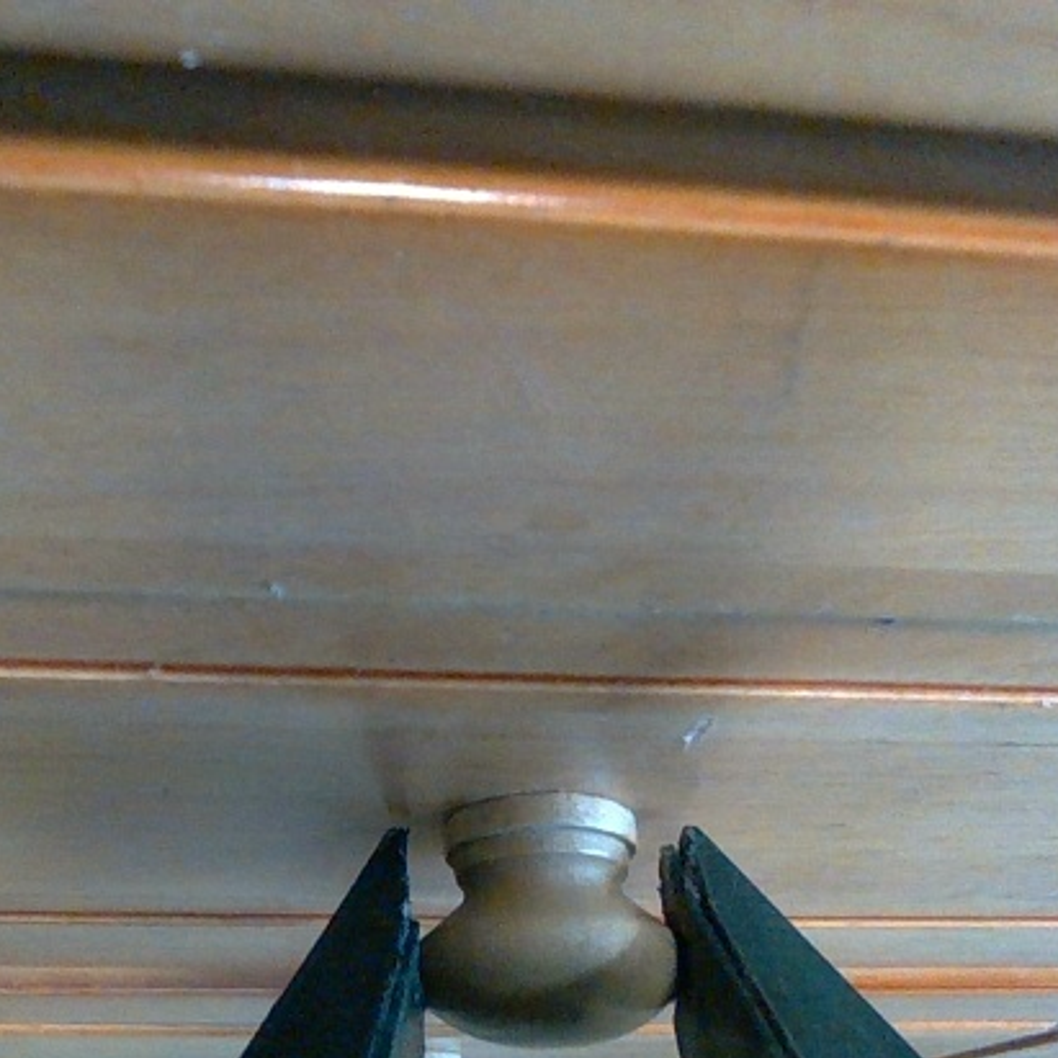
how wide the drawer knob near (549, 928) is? 19 mm
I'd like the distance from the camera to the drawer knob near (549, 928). 84 mm
